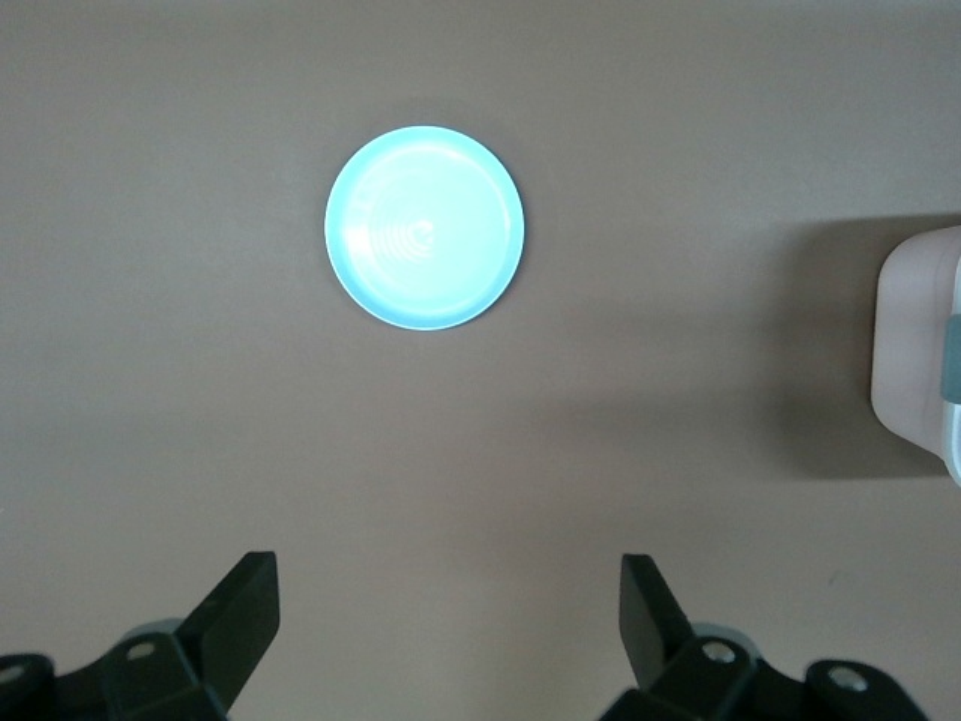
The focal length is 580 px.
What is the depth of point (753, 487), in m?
0.589
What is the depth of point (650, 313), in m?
0.565
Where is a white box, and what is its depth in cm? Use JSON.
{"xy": [919, 346], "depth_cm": 47.5}
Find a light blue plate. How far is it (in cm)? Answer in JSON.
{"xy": [427, 229], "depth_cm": 55.4}
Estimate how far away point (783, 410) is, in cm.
57.6
